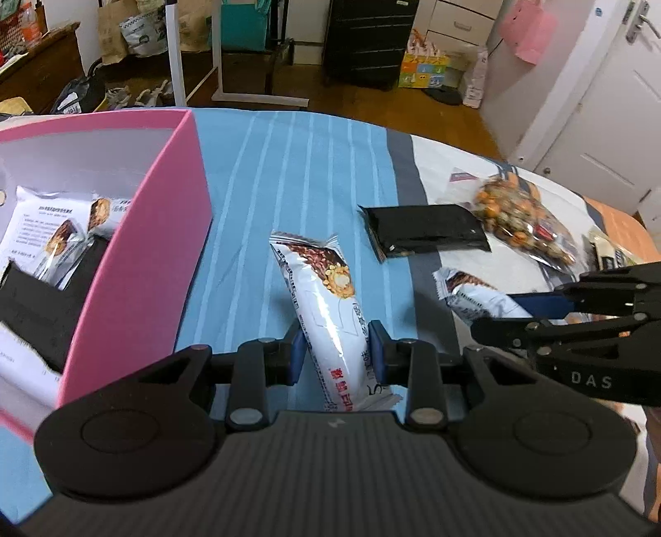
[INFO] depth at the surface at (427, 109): 128.4 centimeters.
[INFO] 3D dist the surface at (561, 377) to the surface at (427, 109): 143.7 centimeters.
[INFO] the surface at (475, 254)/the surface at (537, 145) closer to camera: The surface at (475, 254).
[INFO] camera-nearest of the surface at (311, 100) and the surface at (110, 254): The surface at (110, 254).
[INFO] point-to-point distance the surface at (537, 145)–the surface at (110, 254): 139.2 centimeters.
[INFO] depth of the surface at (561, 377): 9.4 centimeters.
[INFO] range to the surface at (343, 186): 30.0 centimeters.
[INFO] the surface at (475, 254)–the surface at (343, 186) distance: 14.7 centimeters.
